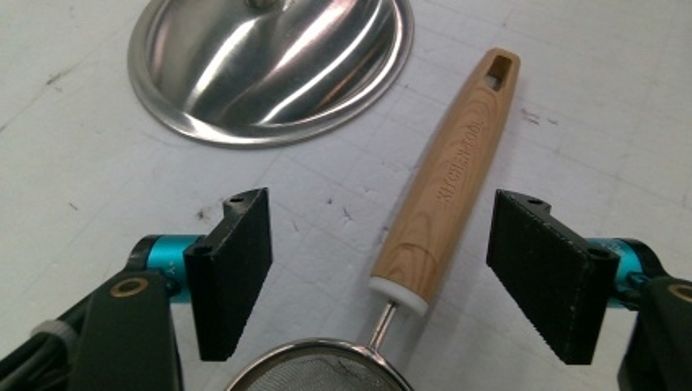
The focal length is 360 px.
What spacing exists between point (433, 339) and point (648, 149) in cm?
12.2

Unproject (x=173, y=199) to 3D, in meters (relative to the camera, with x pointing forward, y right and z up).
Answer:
(0.149, -0.073, -0.002)

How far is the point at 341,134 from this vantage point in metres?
0.158

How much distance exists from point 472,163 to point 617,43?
11.6cm

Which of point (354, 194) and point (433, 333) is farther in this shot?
point (354, 194)

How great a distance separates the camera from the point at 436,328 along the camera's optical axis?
4.83 inches

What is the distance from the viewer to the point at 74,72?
0.183 meters

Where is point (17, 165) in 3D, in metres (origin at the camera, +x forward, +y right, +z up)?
(0.160, -0.150, 0.014)

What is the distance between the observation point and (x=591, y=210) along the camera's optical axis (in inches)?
5.41

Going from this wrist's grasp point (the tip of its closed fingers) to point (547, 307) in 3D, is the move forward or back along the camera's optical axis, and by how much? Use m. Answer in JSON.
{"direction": "back", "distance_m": 0.038}

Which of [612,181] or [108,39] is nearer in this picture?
[612,181]

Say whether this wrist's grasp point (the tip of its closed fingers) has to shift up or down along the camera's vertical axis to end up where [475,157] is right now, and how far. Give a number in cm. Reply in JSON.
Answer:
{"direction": "up", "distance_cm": 2.2}

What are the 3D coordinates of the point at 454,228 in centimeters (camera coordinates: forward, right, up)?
(12.0, 3.7, -1.1)

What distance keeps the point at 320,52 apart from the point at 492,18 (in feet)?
0.303

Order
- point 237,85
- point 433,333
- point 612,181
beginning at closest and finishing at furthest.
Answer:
point 433,333
point 612,181
point 237,85

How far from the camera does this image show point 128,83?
17.7 centimetres

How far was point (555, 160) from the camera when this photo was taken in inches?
5.80

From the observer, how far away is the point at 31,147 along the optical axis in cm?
16.4

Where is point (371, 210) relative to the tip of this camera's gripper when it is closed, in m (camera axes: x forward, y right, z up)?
(0.029, 0.000, 0.001)

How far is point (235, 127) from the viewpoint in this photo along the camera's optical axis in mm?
158

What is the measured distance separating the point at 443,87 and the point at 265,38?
0.088 meters

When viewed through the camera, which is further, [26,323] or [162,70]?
[162,70]

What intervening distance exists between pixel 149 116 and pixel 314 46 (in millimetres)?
86

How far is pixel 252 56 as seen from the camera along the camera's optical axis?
6.59 inches

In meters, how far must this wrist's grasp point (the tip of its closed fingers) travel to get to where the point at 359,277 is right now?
0.029

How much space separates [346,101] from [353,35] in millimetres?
40

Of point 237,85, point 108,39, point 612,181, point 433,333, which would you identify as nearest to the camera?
point 433,333
